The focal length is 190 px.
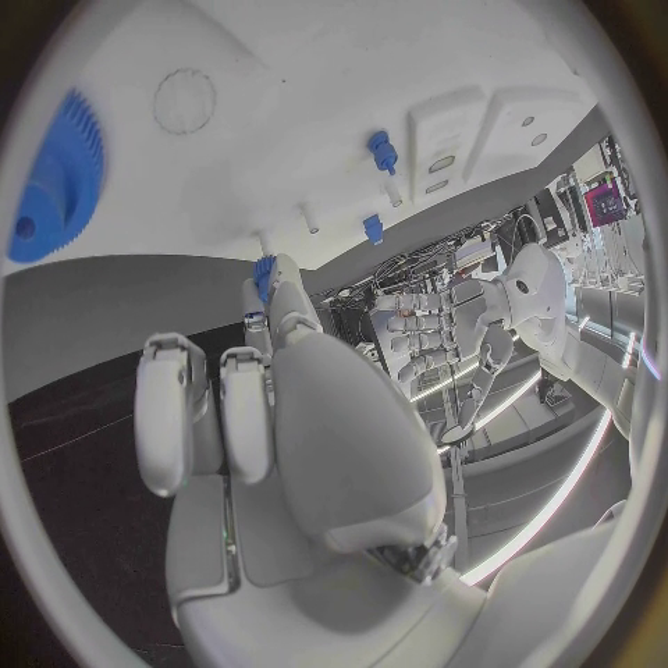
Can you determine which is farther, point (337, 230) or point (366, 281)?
point (366, 281)

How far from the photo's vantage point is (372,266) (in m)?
0.511

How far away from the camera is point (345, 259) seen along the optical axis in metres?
0.328

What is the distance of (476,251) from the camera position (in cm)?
63.8

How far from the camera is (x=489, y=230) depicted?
0.438 meters

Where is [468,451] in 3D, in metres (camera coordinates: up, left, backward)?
(-1.840, -2.722, -2.769)

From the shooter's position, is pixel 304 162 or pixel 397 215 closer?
pixel 304 162

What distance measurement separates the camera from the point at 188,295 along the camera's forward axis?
17.5 centimetres

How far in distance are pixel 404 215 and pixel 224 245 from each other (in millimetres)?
212

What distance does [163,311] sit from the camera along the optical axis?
0.169 meters

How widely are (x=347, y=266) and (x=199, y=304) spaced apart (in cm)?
28.4

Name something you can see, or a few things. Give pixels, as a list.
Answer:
- gear (56, 180)

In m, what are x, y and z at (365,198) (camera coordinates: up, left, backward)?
(0.099, -0.034, -0.153)

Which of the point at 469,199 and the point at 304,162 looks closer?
the point at 304,162

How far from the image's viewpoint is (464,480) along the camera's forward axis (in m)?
2.297

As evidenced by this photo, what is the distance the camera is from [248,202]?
10.1cm

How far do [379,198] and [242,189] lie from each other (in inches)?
5.02

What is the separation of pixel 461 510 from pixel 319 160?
296.2cm
